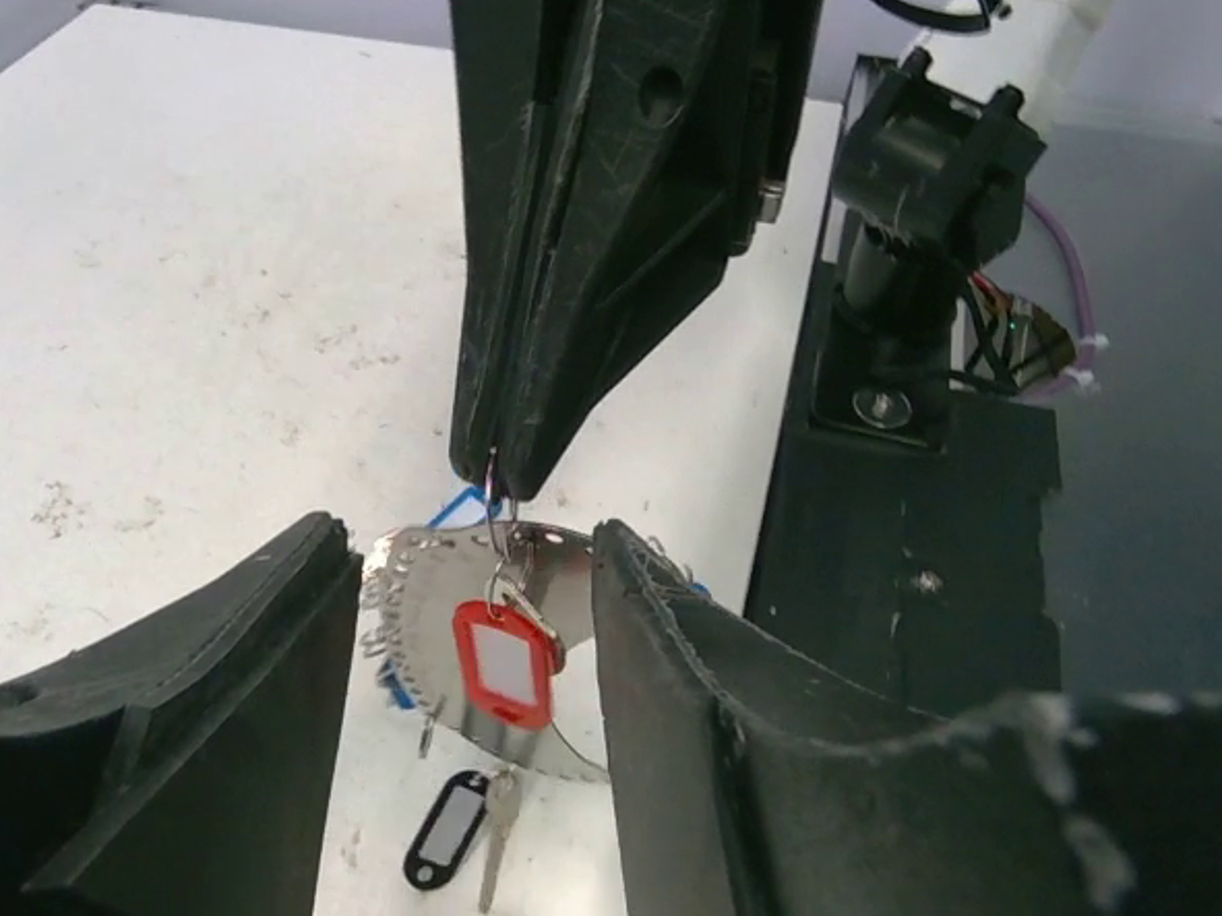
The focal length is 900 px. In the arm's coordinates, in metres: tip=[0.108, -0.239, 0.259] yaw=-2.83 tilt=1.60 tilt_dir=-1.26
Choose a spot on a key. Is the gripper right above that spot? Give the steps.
Key: pixel (499, 842)
Where the gripper would land: (502, 909)
Gap right in the picture ≈ -0.002 m
Gap up in the picture ≈ 0.024 m
Picture right, in the arm's axes = (cos(yaw), sin(yaw)) = (cos(-2.83), sin(-2.83)) = (-0.952, -0.307)
Picture up, in the arm's axes = (-sin(yaw), cos(yaw)) = (0.307, -0.952)
Move = gap right · picture right + gap up · picture up = -0.002 · (-0.952, -0.307) + 0.024 · (0.307, -0.952) = (0.009, -0.022) m
New position = tip + move = (0.108, -0.239) + (0.009, -0.022) = (0.117, -0.261) m
Length of the move = √(0.009² + (-0.022)²) = 0.024 m
Lined up (within 0.02 m)? 0.024 ≥ 0.02, so no
